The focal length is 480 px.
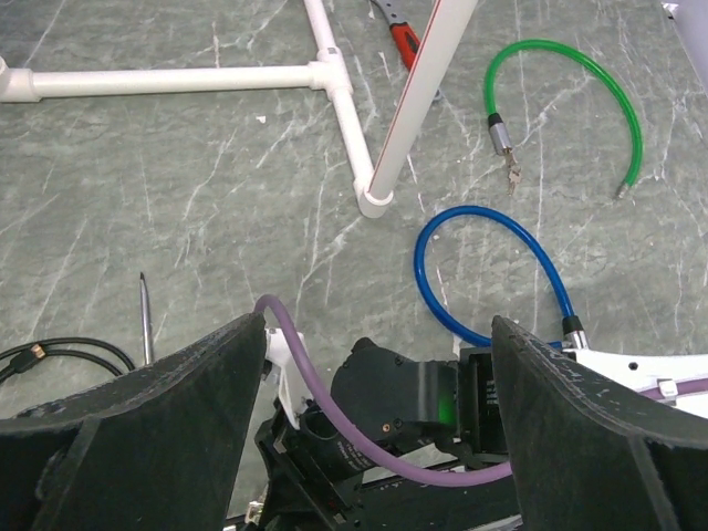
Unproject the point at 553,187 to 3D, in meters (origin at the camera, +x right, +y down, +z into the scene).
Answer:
(0.283, -0.110, 0.653)

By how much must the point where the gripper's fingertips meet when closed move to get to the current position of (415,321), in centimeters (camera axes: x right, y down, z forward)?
(6.4, 4.6, 39.5)

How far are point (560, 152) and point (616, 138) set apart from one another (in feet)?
0.384

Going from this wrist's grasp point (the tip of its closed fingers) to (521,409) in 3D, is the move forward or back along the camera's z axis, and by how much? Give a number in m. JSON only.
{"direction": "back", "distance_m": 0.041}

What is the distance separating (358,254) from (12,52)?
0.449 m

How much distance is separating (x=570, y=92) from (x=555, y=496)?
77.9 cm

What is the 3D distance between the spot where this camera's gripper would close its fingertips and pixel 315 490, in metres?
0.266

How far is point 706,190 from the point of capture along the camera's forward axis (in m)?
0.713

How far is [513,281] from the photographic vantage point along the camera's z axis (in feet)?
1.928

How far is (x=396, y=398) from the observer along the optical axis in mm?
276

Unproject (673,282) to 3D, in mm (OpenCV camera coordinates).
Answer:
(453, 24, 636)

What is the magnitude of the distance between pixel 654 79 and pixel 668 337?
1.541 feet

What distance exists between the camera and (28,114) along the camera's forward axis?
54.7cm

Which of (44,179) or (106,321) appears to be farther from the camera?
(44,179)

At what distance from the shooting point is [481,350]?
341mm

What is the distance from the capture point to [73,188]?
527 mm

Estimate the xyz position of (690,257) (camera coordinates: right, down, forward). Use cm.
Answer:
(49.8, -1.2, 65.8)

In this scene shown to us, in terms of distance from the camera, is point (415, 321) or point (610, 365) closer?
point (610, 365)

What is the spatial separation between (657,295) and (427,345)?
0.350 meters

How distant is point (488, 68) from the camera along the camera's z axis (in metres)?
0.701

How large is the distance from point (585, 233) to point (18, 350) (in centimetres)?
66.1

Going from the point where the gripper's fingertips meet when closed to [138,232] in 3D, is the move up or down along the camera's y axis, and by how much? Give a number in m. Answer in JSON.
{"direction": "up", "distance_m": 0.053}

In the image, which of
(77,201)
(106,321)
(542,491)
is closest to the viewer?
(542,491)

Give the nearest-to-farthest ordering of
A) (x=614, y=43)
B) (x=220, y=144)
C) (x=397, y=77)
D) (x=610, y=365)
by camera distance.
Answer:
(x=610, y=365) < (x=220, y=144) < (x=397, y=77) < (x=614, y=43)

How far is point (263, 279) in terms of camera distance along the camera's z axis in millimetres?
530

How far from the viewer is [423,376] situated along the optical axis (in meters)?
0.274

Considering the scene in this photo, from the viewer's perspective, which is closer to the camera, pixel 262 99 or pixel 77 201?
pixel 77 201
